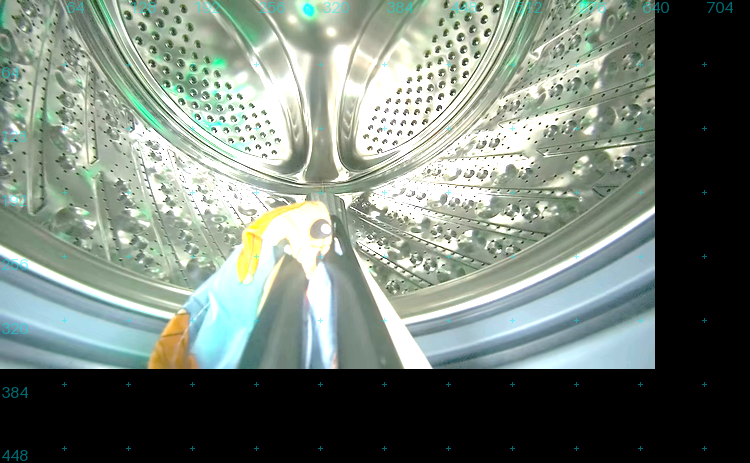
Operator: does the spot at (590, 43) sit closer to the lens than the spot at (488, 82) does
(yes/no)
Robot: Yes.
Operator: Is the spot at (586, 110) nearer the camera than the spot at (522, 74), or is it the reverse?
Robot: I'd say the spot at (586, 110).
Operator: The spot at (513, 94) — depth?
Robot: 27.1 centimetres or so.
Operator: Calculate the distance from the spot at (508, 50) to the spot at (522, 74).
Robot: I'd say 3.2 centimetres.
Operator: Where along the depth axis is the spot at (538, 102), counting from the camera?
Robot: About 24.6 centimetres from the camera.
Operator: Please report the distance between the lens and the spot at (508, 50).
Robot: Its depth is about 27.3 centimetres.
